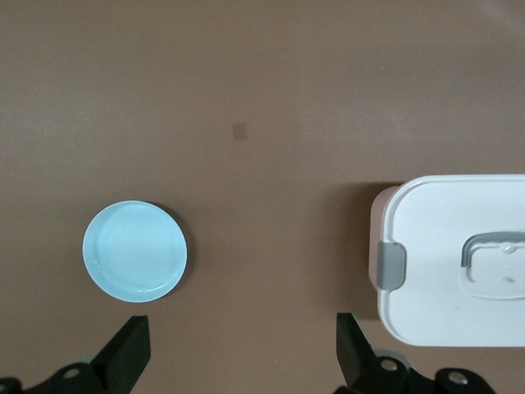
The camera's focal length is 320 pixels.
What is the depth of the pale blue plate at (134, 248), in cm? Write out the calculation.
Actual size ≈ 18.4 cm
Edge pixels: (83, 251), (186, 251)
Size in pixels = 186 - 83 = 103 px
Distance from the camera = focal length × actual size / size in pixels = 320 × 18.4 / 103 = 57.2 cm
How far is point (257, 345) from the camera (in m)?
0.601
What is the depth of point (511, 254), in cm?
41.9
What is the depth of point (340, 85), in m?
0.544
